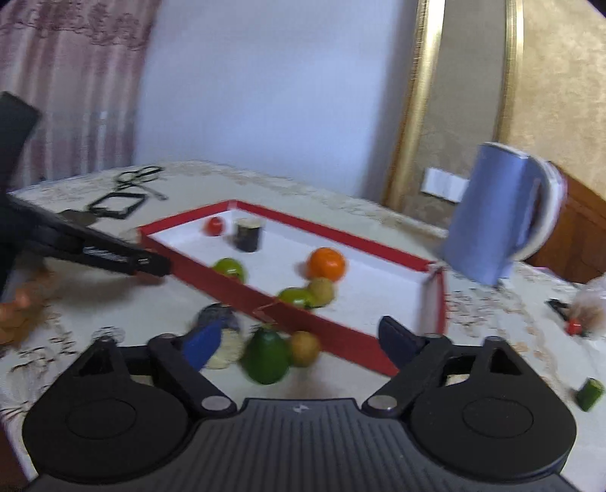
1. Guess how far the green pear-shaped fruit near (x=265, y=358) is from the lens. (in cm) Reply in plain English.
From the viewpoint of this photo, the green pear-shaped fruit near (x=265, y=358) is 16.8 centimetres away.
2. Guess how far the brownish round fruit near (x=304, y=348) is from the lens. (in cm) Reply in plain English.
From the viewpoint of this photo, the brownish round fruit near (x=304, y=348) is 18.9 centimetres away.
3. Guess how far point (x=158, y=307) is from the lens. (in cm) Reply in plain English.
From the viewpoint of this photo, point (x=158, y=307) is 22.2 centimetres away.
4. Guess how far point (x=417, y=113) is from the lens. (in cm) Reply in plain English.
From the viewpoint of this photo, point (x=417, y=113) is 80.9 centimetres away.
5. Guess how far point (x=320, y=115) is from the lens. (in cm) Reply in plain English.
From the viewpoint of this photo, point (x=320, y=115) is 98.8 centimetres away.
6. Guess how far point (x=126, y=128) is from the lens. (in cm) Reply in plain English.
From the viewpoint of this photo, point (x=126, y=128) is 114.3 centimetres away.
